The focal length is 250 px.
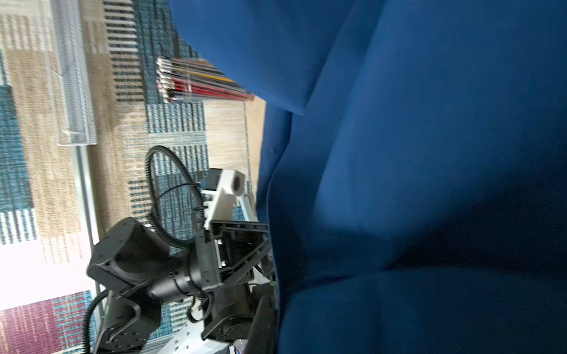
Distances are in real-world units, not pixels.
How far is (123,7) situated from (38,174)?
413 mm

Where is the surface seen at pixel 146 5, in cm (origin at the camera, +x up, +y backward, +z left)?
(39.4, -59.2, 33.5)

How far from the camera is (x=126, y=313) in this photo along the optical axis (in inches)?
11.44

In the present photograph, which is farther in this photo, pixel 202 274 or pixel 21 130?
pixel 21 130

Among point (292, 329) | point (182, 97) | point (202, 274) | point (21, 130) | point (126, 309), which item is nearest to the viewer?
point (292, 329)

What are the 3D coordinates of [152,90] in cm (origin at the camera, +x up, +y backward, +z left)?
(20.6, -62.0, 33.3)

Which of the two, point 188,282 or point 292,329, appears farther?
point 188,282

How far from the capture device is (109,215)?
62.2cm

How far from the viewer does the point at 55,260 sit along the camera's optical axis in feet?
1.95

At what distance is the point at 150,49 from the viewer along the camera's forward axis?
60.6 centimetres

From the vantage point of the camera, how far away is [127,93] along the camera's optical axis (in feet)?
1.98

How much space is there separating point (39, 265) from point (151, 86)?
1.571 ft

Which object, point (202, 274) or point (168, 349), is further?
point (168, 349)

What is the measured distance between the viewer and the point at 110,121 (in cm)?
59.7

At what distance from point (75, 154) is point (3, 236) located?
0.23 meters

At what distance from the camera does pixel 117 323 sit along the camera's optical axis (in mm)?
286

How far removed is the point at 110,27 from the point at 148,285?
586 millimetres

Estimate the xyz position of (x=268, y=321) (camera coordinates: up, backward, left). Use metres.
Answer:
(-0.042, -0.078, 0.005)

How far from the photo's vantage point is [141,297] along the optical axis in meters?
0.29

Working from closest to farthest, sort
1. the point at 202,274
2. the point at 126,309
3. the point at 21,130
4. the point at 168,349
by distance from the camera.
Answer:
the point at 202,274 → the point at 126,309 → the point at 168,349 → the point at 21,130

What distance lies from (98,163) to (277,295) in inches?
26.90

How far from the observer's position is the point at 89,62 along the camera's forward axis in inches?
22.27

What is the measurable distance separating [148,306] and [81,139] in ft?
1.45
